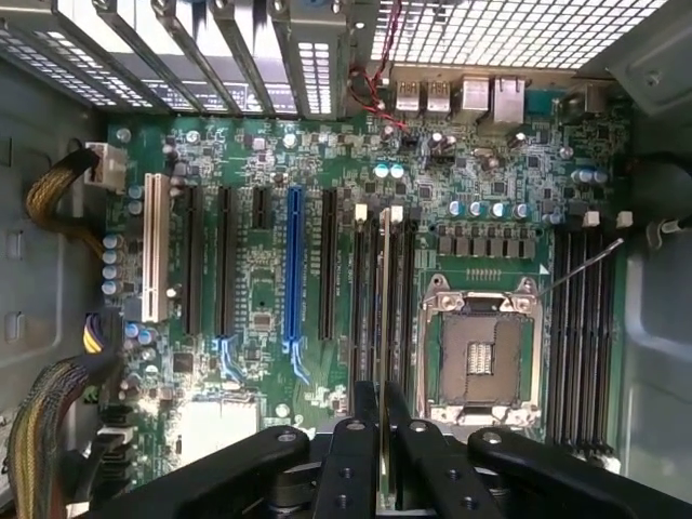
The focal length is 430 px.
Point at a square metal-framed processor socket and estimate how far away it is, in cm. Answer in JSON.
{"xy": [484, 351], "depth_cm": 26.3}
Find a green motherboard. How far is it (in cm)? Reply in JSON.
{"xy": [260, 323], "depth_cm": 26.1}
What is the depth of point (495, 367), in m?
0.263
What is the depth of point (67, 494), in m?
0.204
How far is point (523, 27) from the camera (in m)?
0.182
